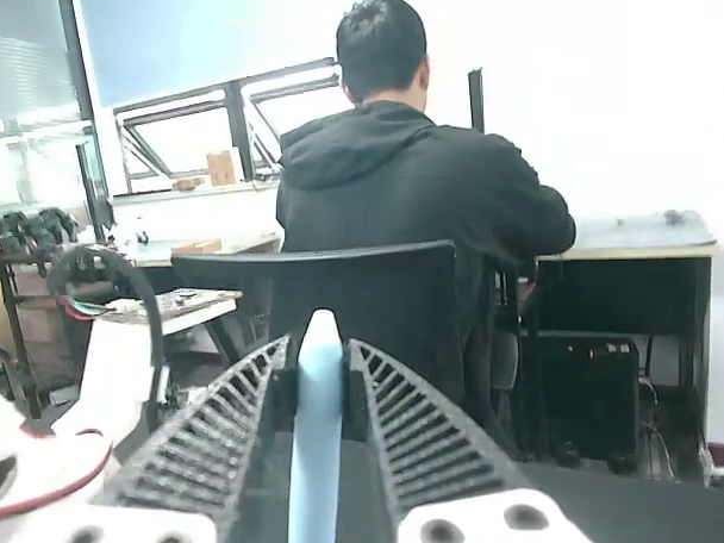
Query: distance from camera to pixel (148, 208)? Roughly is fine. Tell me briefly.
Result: Pixel (148, 208) appears at a camera distance of 2.5 meters.
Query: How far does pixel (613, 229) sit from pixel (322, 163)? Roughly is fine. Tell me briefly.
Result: From pixel (322, 163) to pixel (613, 229) it is 1.1 meters.
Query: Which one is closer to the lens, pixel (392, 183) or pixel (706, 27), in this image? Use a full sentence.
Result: In this photo, of pixel (392, 183) and pixel (706, 27), the one closer to the camera is pixel (392, 183).
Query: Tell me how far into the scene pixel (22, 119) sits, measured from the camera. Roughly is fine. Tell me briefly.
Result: Along the camera's viewing axis, pixel (22, 119) is 2.7 meters out.
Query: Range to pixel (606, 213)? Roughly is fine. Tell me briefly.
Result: The z-distance from the camera to pixel (606, 213) is 1.7 meters.
